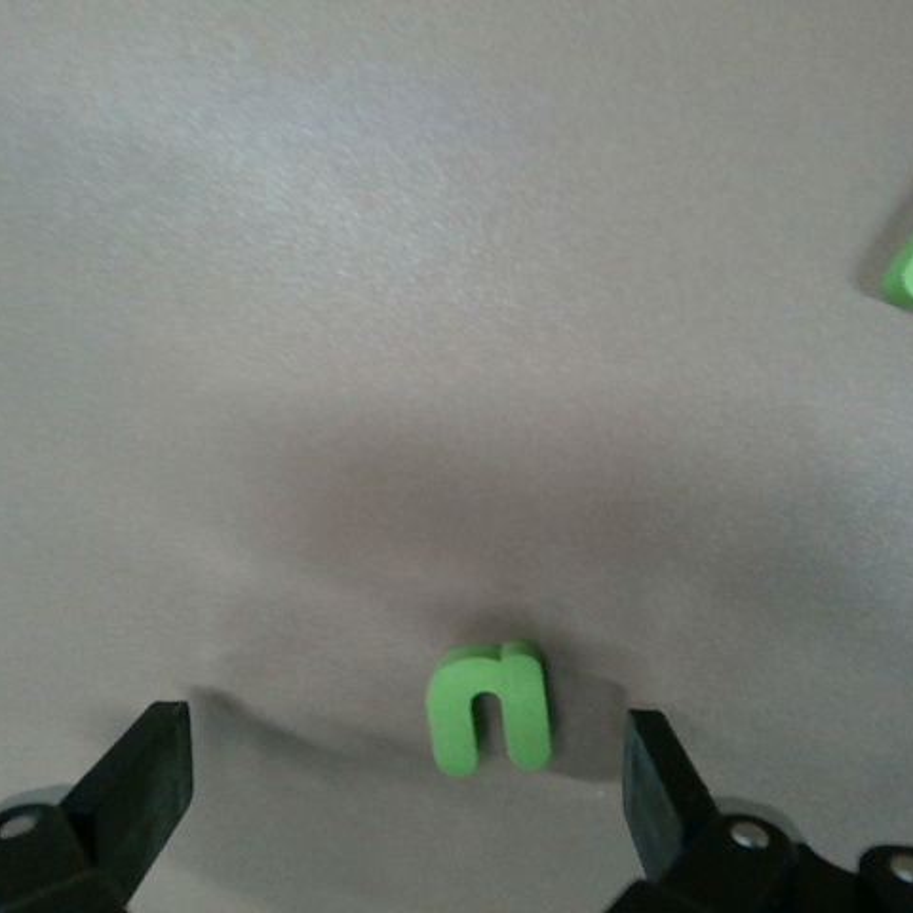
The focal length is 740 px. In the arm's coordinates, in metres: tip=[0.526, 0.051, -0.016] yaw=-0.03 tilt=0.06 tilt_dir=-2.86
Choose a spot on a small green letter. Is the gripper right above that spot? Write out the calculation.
Small green letter: at (525, 712)
Where the gripper would land: (408, 743)
Error right in the picture ~ 0.026 m
Error up in the picture ~ 0.016 m
Picture right, in the arm's axes = (cos(yaw), sin(yaw)) = (cos(-0.03), sin(-0.03)) = (1.000, -0.030)
Picture up, in the arm's axes = (-sin(yaw), cos(yaw)) = (0.030, 1.000)
Move = error right * picture right + error up * picture up = 0.026 * (1.000, -0.030) + 0.016 * (0.030, 1.000) = (0.026, 0.015) m
Goal = tip + move = (0.526, 0.051) + (0.026, 0.015) = (0.552, 0.066) m
Length of the move = sqrt(0.026**2 + 0.015**2) = 0.030 m
Lined up (within 0.02 m)? 0.030 >= 0.02, so no
